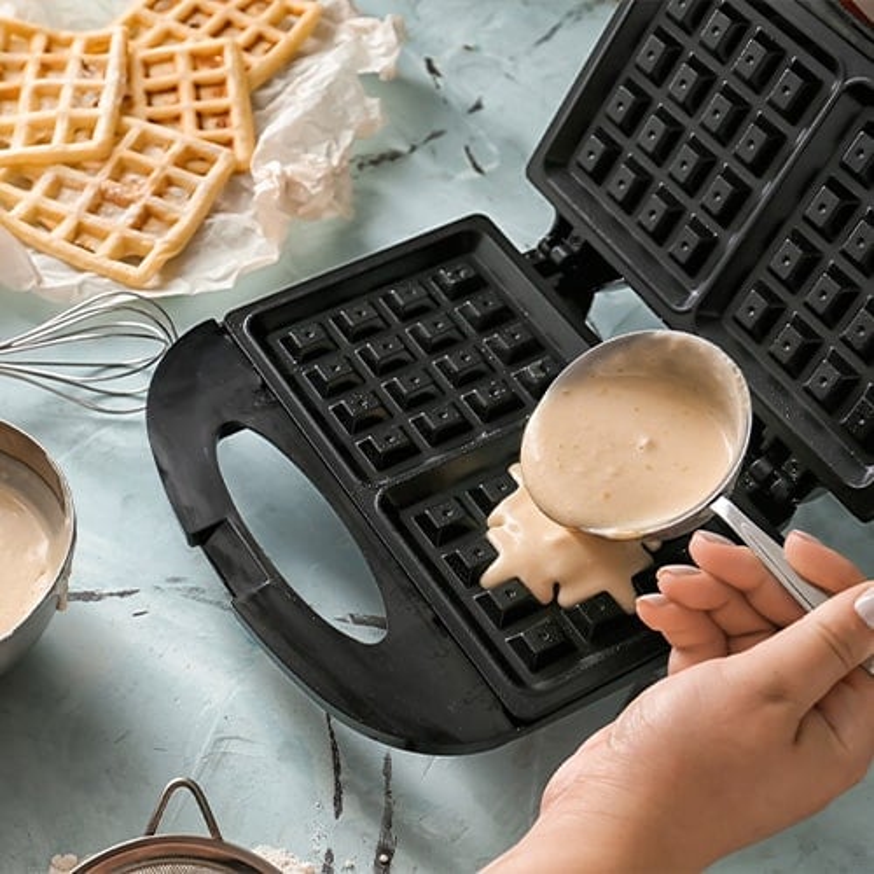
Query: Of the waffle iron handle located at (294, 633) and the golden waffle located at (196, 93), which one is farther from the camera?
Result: the golden waffle
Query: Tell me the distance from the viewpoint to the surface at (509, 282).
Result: 1.118m
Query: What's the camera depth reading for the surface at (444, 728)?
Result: 0.958m
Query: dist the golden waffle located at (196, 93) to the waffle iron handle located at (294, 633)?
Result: 0.408m
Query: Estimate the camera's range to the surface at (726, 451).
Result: 0.987m
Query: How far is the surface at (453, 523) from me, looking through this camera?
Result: 1.022m
